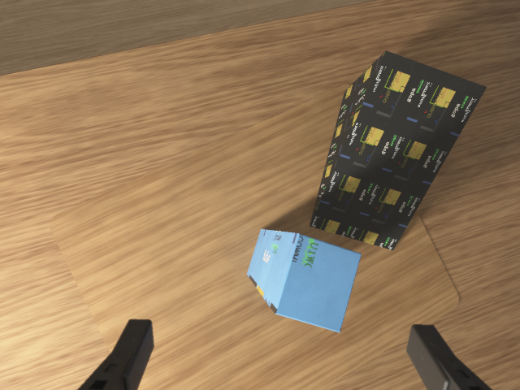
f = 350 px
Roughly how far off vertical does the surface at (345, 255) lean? Approximately 90°.
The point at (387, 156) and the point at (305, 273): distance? Approximately 214 mm.
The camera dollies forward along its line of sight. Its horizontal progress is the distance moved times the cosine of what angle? Approximately 81°.
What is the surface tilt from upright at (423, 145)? Approximately 59°.
